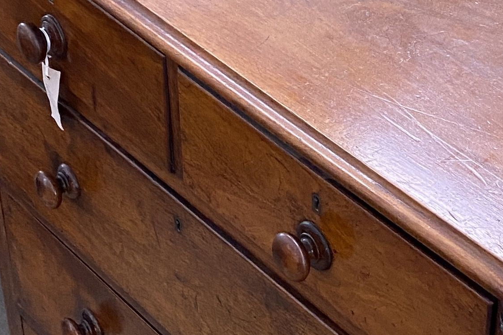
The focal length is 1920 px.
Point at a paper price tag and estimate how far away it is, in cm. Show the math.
Position in the image: (51, 82)
Edges: (45, 33), (59, 126)
Size in the image = √((59 - 45)² + (126 - 33)²) = 94 px
True size ≈ 8.5 cm
Distance from the camera = focal length × true size / size in the image = 1920 × 8.5 / 94 = 173.6 cm
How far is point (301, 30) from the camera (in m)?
1.53
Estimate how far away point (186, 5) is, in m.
1.55
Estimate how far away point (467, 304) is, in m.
1.39
